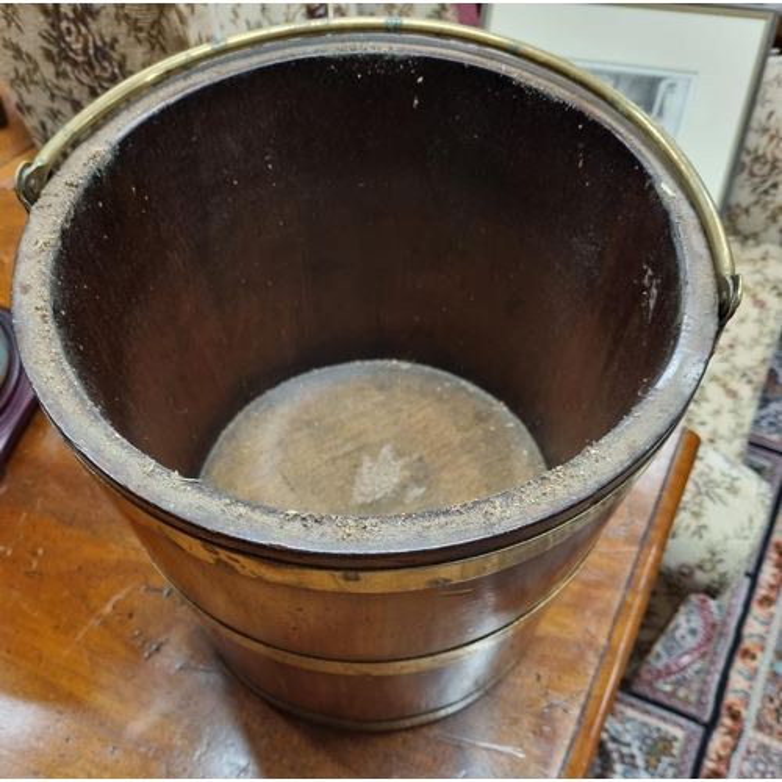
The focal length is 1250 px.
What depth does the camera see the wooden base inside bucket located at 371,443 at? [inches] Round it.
It's roughly 33 inches from the lens.

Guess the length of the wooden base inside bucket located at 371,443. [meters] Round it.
Looks like 0.22 meters.

